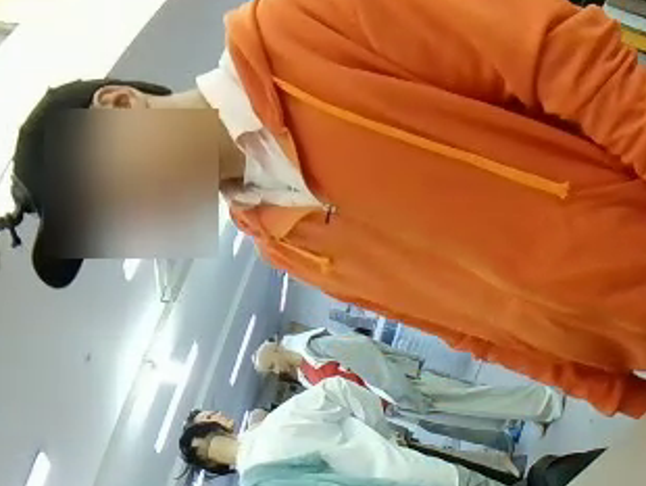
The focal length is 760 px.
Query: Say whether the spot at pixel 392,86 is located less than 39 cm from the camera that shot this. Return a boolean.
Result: false
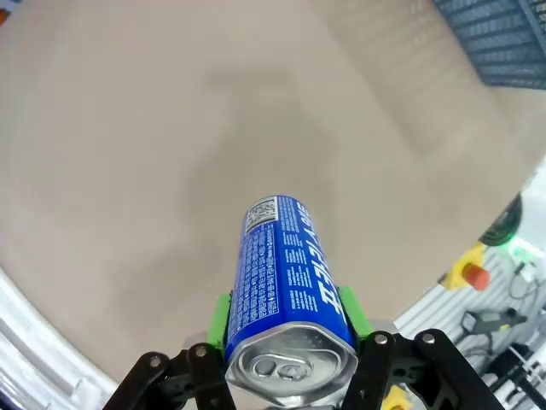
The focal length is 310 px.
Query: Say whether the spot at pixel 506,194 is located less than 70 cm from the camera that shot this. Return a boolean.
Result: true
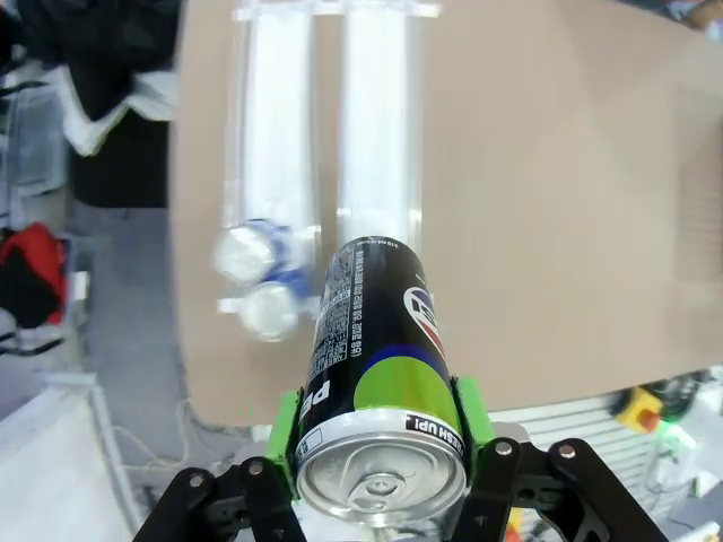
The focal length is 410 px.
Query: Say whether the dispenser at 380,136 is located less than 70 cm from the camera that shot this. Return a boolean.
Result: true
